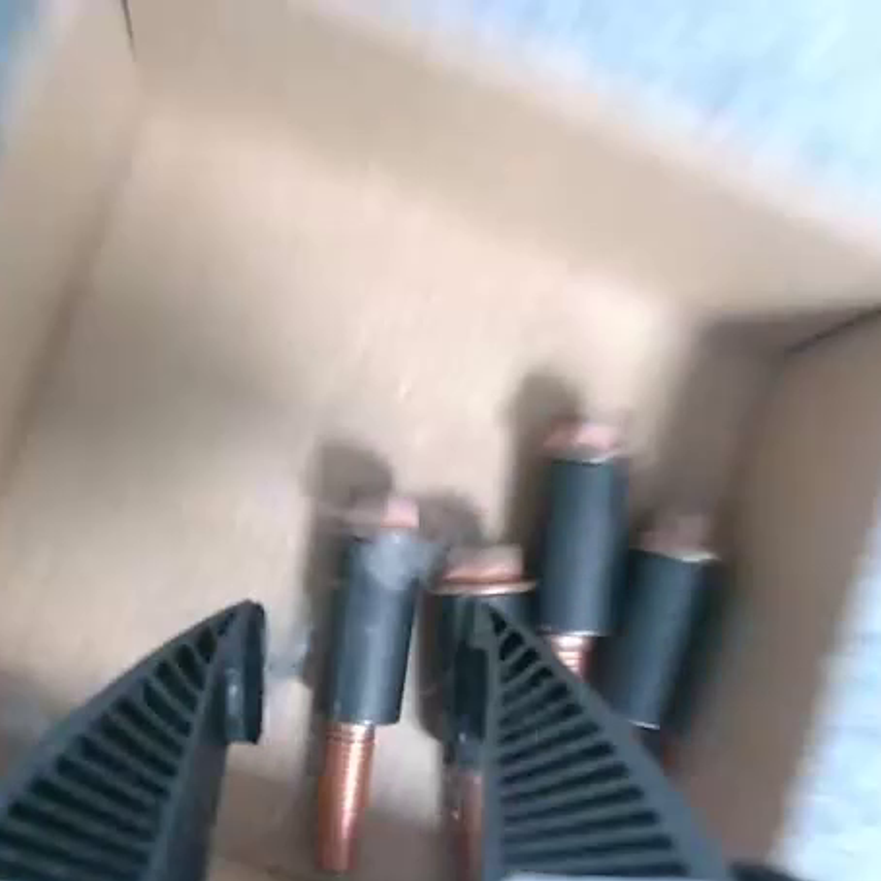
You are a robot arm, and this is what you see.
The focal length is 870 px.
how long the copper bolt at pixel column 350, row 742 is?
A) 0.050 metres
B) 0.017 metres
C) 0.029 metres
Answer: C
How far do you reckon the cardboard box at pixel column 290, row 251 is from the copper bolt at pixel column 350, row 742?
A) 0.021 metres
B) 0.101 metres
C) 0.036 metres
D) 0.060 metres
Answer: B
